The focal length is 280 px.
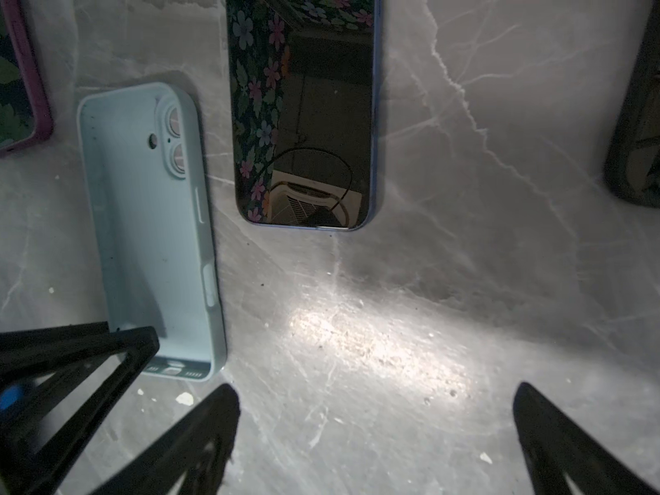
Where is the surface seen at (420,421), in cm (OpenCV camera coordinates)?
(4.6, 8.1, 13.4)

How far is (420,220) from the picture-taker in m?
0.120

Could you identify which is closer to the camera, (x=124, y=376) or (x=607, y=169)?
(x=607, y=169)

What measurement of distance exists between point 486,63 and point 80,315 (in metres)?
0.276

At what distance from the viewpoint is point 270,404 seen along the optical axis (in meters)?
0.167

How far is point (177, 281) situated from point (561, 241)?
7.84 inches

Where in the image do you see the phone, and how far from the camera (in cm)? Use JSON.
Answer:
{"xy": [305, 120], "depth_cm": 13.2}

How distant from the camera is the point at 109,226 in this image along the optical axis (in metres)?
0.192

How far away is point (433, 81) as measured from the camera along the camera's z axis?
0.358 ft

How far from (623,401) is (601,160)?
0.094m

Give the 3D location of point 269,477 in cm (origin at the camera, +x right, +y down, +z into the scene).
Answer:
(-3.4, 12.8, 17.6)

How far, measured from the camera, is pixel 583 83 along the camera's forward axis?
0.089 m

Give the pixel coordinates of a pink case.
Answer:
(1,86)

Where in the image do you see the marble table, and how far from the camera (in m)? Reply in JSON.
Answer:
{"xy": [515, 279], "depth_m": 0.108}

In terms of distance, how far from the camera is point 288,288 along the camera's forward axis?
15.1cm

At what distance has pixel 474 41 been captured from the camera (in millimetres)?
101

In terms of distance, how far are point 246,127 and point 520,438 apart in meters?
0.163

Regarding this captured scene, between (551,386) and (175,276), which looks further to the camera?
(175,276)

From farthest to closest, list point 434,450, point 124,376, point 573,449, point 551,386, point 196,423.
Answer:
point 124,376
point 434,450
point 551,386
point 196,423
point 573,449

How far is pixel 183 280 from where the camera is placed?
177 mm
